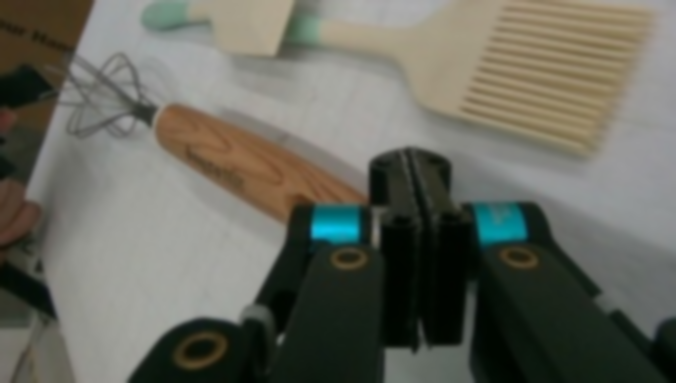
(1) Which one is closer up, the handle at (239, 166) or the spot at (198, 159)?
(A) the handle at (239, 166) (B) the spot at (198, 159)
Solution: A
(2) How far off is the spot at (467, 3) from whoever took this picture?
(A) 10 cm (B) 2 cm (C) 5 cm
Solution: A
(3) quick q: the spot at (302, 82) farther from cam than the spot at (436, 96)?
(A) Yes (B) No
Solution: A
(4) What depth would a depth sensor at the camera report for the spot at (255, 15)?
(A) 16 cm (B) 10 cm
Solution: A
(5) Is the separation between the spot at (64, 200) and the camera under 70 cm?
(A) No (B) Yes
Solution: B
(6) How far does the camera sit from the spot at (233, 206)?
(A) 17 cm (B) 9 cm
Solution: A
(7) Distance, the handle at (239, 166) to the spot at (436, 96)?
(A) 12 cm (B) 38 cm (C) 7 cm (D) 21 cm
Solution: C
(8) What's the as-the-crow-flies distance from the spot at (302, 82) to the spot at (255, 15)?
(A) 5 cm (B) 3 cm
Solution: B
